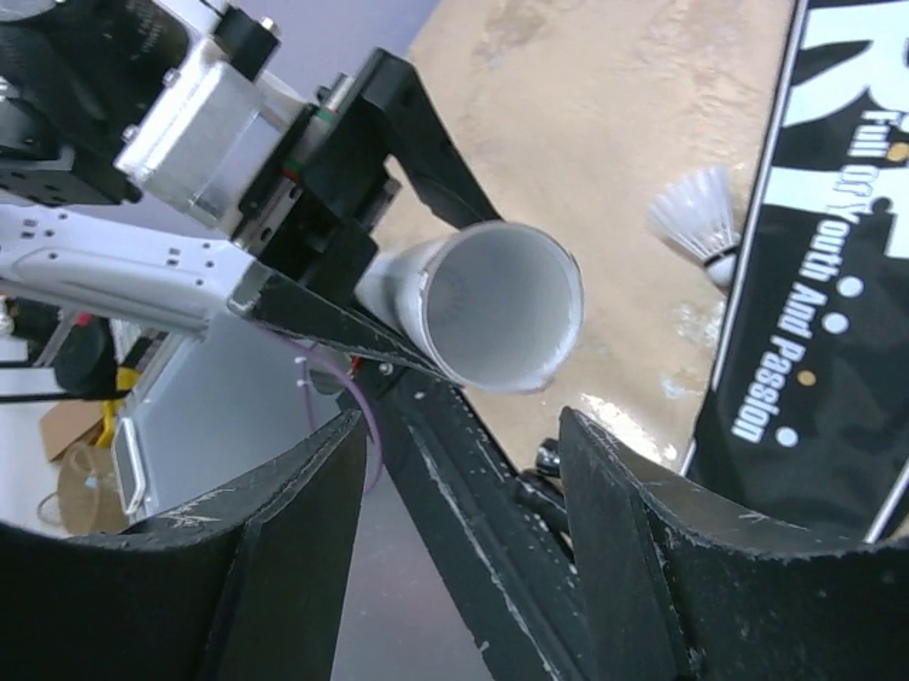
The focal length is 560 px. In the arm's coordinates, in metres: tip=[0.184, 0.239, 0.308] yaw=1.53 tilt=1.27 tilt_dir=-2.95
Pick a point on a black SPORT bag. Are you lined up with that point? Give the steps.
Black SPORT bag: at (831, 270)
Going straight down, the gripper lands at: (725, 485)
Error right in the picture ≈ 0.085 m
Error up in the picture ≈ 0.126 m
Picture right, in the arm's axes = (cos(yaw), sin(yaw)) = (cos(1.53), sin(1.53)) = (0.041, 0.999)
Picture up, in the arm's axes = (-sin(yaw), cos(yaw)) = (-0.999, 0.041)
Move = error right × picture right + error up × picture up = 0.085 × (0.041, 0.999) + 0.126 × (-0.999, 0.041) = (-0.122, 0.090) m
New position = tip + move = (0.184, 0.239) + (-0.122, 0.090) = (0.062, 0.329) m
Length of the move = √((-0.122)² + 0.090²) = 0.152 m
Lined up (within 0.02 m)? 0.152 ≥ 0.02, so no
